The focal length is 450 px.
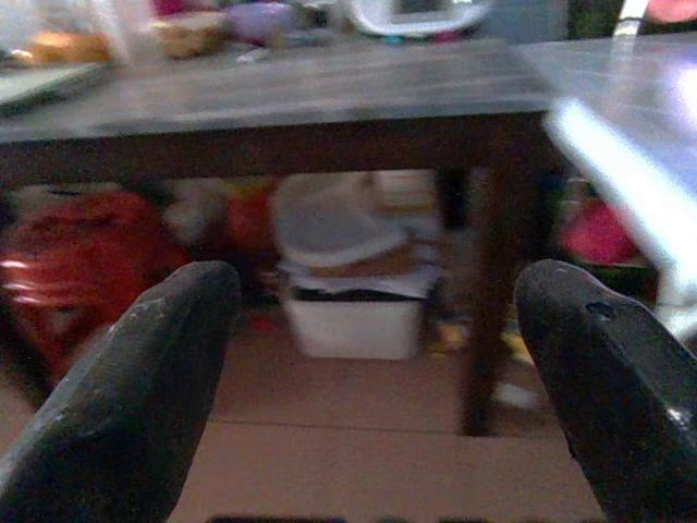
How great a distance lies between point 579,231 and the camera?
97.9cm

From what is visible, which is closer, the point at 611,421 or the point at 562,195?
the point at 611,421

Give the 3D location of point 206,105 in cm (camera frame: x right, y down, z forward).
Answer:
(-18.5, -19.9, 56.2)

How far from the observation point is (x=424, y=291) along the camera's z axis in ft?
3.08

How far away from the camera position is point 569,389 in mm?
78

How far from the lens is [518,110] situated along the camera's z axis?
0.50 meters

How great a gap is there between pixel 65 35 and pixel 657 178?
105.4cm

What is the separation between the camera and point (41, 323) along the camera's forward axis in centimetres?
89.2

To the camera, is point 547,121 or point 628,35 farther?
point 628,35

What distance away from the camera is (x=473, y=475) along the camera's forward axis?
834 mm

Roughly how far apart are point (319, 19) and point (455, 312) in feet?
2.36

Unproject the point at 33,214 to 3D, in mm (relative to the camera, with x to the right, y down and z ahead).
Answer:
(-655, -98, 906)

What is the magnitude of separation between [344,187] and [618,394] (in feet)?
3.78

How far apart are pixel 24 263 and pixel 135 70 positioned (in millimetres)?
406

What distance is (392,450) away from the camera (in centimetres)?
88.8

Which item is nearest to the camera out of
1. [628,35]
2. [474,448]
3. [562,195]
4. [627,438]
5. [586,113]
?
[627,438]

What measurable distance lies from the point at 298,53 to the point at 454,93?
16.29 inches

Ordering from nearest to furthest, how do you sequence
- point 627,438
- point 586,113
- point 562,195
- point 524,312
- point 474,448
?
point 627,438 < point 524,312 < point 586,113 < point 474,448 < point 562,195

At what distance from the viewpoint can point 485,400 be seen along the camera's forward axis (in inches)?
33.27

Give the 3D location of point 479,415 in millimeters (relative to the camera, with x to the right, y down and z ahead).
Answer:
(252, 304, 875)

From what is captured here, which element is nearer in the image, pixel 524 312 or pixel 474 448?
pixel 524 312

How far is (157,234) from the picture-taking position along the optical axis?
35.90 inches

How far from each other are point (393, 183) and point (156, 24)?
59.2 cm
